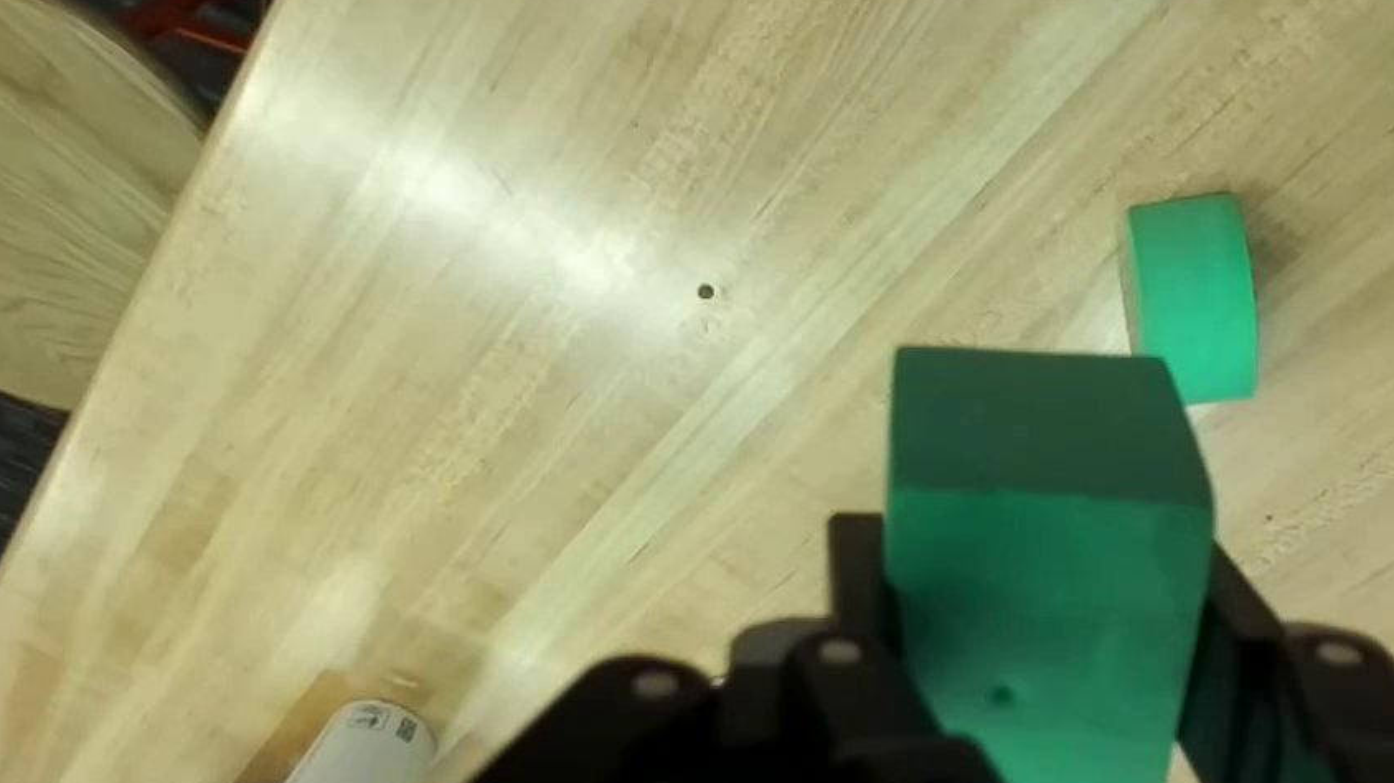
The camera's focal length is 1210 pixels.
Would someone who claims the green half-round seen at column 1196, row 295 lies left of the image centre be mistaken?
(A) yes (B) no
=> A
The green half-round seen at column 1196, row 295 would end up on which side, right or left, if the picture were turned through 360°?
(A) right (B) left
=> A
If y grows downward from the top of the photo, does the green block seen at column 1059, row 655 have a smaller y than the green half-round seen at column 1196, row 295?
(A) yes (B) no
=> B
